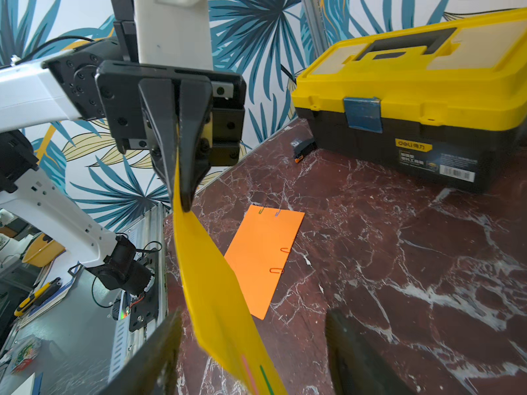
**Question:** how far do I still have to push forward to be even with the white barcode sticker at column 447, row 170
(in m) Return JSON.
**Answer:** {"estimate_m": 0.260}

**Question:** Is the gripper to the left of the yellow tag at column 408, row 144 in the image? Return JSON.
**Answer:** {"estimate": true}

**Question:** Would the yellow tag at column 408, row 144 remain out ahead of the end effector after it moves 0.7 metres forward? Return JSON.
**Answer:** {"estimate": false}

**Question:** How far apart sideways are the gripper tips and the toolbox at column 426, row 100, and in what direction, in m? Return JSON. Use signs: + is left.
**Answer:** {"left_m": -0.225}

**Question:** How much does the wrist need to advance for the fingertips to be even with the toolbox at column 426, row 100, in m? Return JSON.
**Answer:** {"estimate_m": 0.250}

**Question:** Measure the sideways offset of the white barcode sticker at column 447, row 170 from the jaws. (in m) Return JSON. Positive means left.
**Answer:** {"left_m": -0.298}

